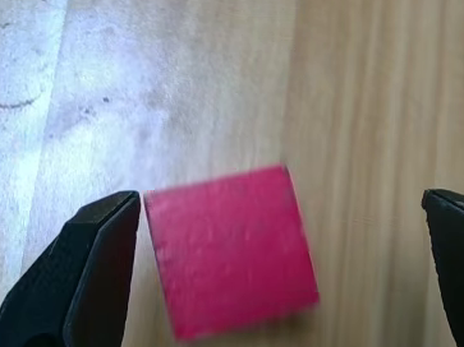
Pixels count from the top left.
open gripper how much for the red block?
Answer: Roughly 3.8 centimeters
